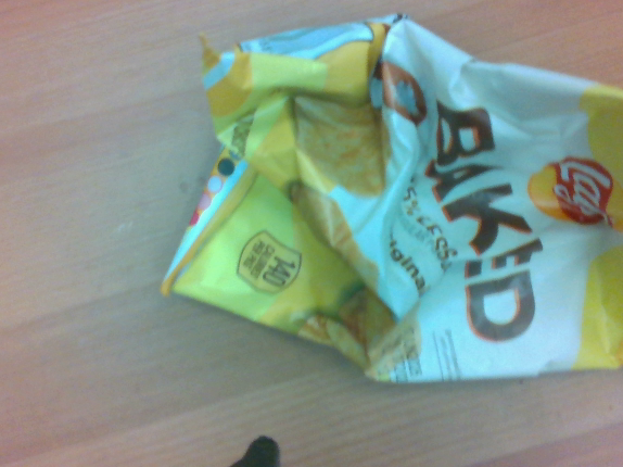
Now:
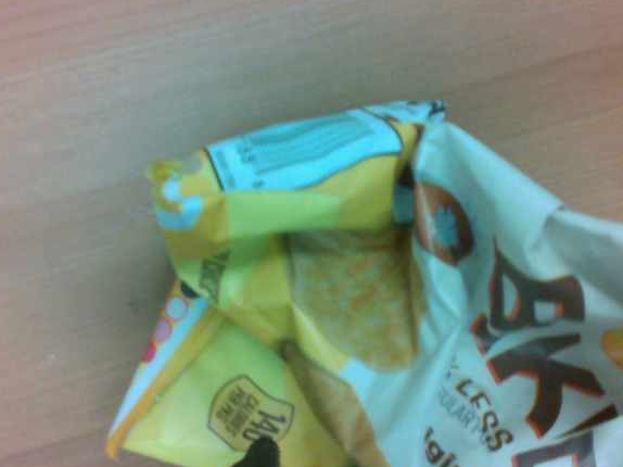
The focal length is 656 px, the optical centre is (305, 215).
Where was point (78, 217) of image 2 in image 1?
[144, 118]
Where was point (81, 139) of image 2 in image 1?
[147, 60]
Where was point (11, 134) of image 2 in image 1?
[97, 56]
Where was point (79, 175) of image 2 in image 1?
[145, 87]
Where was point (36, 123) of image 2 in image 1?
[115, 48]
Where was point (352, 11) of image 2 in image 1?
out of view
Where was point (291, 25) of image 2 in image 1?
out of view
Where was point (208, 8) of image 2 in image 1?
out of view
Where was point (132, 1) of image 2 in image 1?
out of view
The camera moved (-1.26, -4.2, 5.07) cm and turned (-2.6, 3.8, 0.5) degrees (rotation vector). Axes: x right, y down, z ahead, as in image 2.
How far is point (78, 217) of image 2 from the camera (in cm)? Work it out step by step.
Match in image 1: (144, 118)
Lens distortion: small
Corrected for the turn = (144, 118) rotated by (2.6, -3.8, -0.5) degrees = (95, 87)
Shift in y = 87 − 217 = -130 px
Pixels from centre = 87 − 215 = -128 px
Depth = (focal length × move down − pixels from centre × move ahead) ÷ shift = (656 × (-4.2) − (-128) × 5.07) ÷ (-130) = (-2755.2 − (-648.96)) ÷ (-130) = -2106.24 ÷ (-130) = 16.2 cm
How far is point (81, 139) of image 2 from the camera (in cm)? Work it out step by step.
Match in image 1: (147, 60)
Lens distortion: small
Corrected for the turn = (147, 60) rotated by (2.6, -3.8, -0.5) degrees = (96, 27)
Shift in y = 27 − 139 = -112 px
Pixels from centre = 27 − 215 = -188 px
Depth = (focal length × move down − pixels from centre × move ahead) ÷ shift = (656 × (-4.2) − (-188) × 5.07) ÷ (-112) = (-2755.2 − (-953.16)) ÷ (-112) = -1802.04 ÷ (-112) = 16.1 cm
